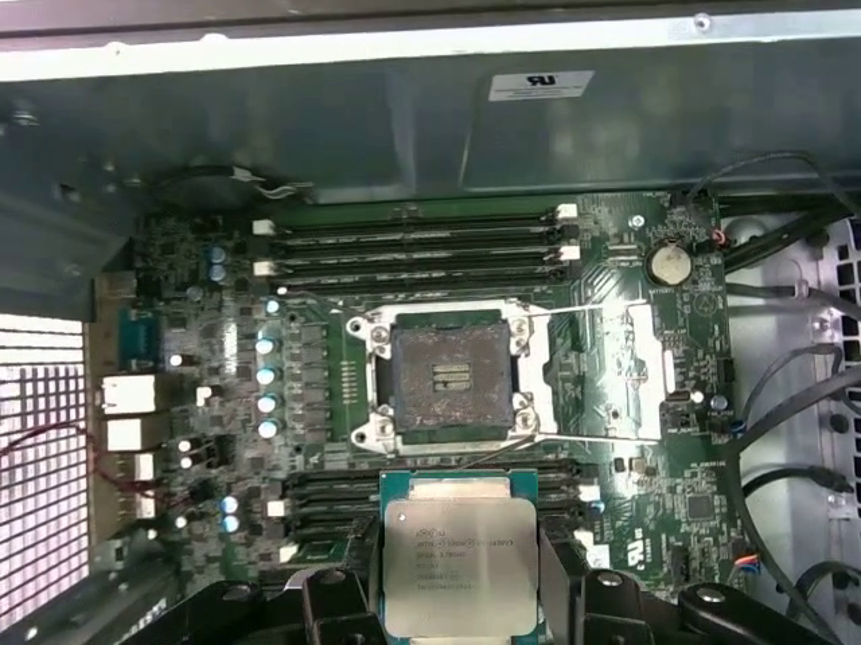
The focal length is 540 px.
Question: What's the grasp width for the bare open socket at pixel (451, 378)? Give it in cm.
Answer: 8.7 centimetres

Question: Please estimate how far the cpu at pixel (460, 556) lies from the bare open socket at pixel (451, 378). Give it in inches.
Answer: 4.9 inches

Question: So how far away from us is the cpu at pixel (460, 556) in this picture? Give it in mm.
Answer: 149 millimetres

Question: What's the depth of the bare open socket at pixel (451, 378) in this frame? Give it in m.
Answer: 0.267 metres

